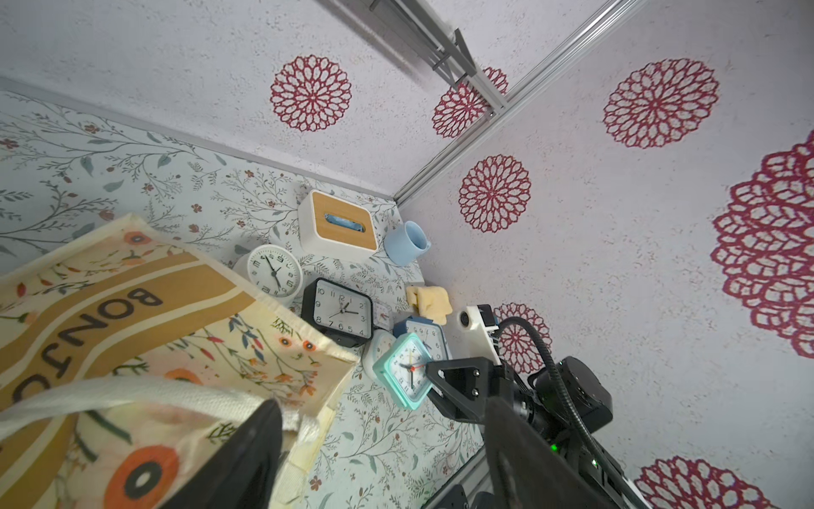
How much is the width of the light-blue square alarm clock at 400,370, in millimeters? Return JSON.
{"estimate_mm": 65}
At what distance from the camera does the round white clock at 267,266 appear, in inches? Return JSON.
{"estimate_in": 19.4}
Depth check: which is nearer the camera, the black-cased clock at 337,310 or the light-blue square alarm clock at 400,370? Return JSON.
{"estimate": "light-blue square alarm clock"}
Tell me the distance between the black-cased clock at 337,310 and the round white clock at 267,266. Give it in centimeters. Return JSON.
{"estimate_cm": 15.5}
